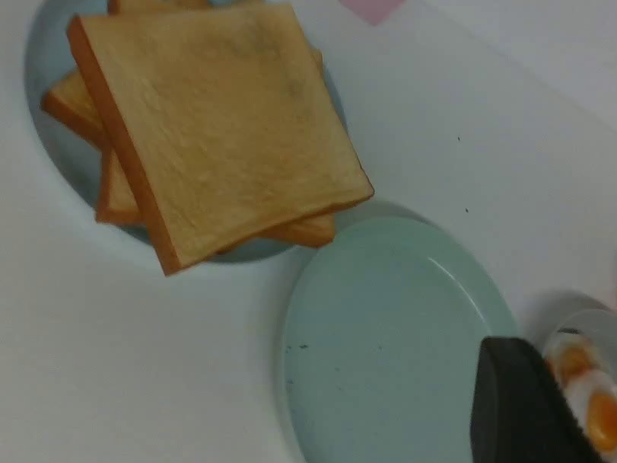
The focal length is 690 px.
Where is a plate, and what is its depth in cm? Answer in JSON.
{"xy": [395, 311], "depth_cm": 41.7}
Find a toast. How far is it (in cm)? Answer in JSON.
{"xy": [253, 170], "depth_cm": 30.3}
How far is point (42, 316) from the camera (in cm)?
29.3
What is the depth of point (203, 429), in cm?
32.0
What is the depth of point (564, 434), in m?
0.088
